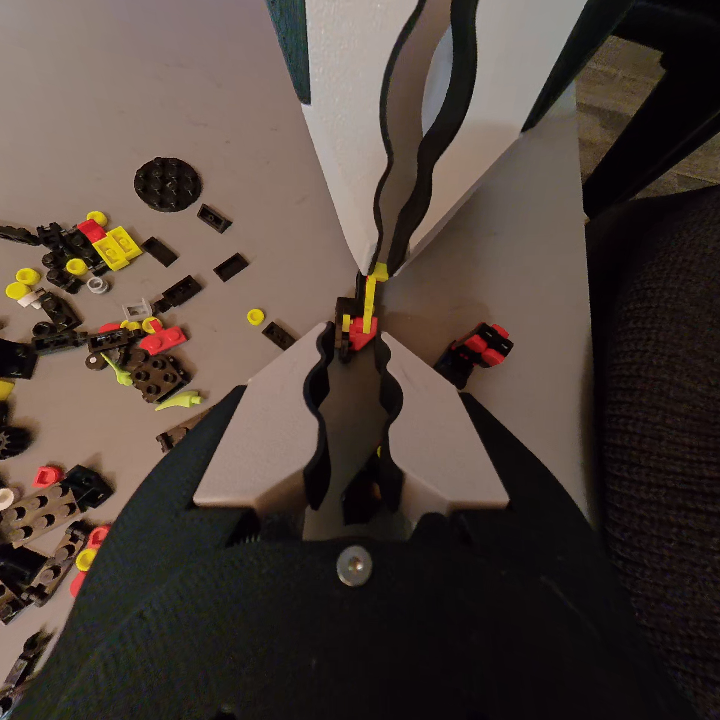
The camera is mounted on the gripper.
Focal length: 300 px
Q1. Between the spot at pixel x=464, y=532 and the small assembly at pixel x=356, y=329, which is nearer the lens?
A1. spot at pixel x=464, y=532

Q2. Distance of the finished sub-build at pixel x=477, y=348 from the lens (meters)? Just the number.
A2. 0.130

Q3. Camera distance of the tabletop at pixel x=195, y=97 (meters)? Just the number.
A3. 0.179

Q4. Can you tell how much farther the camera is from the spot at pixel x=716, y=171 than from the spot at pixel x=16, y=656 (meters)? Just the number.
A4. 1.153

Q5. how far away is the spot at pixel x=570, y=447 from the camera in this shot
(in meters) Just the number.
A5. 0.160

